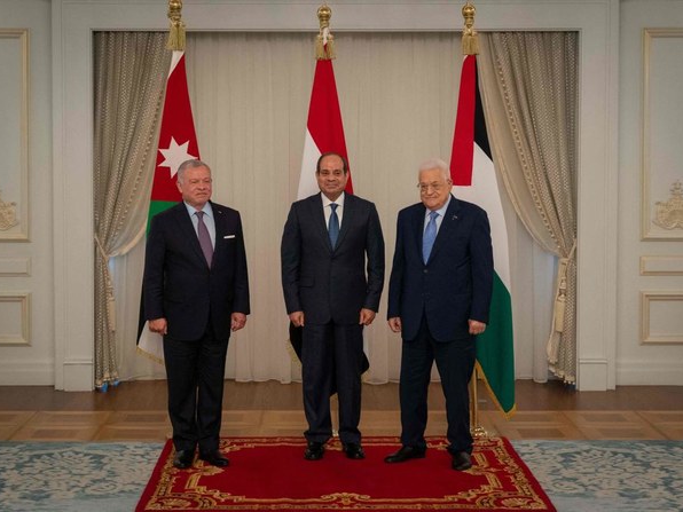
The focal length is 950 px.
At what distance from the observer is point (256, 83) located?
6610mm

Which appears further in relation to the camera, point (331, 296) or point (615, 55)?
point (615, 55)

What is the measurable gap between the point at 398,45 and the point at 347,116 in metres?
0.60

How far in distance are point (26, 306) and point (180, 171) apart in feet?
8.32

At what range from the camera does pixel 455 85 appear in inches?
260

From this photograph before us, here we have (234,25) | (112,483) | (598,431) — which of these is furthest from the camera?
(234,25)

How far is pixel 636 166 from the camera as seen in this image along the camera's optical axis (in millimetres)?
6525

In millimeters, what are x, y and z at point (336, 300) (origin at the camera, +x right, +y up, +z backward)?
(-25, -215, -4578)

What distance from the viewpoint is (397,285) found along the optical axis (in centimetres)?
458

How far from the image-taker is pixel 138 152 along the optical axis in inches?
254

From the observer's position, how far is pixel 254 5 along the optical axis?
248 inches

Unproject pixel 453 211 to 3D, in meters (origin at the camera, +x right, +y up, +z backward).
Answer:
(0.53, 0.21, -4.52)

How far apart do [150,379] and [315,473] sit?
260 centimetres

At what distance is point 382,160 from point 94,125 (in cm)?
198

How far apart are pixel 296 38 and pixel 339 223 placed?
2.38 m

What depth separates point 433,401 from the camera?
6097 mm

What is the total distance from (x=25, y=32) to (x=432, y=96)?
9.18 ft

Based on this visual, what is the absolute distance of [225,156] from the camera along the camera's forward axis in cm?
664

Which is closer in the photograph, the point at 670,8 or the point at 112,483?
the point at 112,483

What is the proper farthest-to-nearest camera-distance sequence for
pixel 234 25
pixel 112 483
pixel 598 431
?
pixel 234 25
pixel 598 431
pixel 112 483

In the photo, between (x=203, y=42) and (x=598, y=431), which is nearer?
(x=598, y=431)

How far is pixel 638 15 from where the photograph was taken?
648 cm

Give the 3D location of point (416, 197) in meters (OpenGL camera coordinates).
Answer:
(0.53, 0.41, -6.66)
